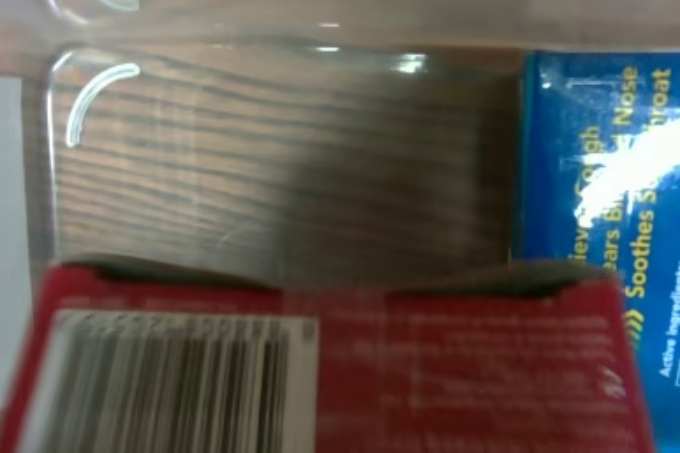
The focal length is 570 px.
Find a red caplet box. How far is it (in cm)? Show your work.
Position in the image: (369, 402)
Opposite edges: (16, 381), (644, 407)
Apparent span = √((644 - 16)² + (407 - 381)²) = 629 px
Actual span ≈ 7.0 cm
Distance from the camera = focal length × actual span / apparent span = 570 × 7.0 / 629 = 6.3 cm
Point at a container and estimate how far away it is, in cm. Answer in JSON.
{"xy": [254, 117], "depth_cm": 15.1}
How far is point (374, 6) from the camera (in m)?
0.14
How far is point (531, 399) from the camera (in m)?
0.06
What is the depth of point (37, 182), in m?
0.17
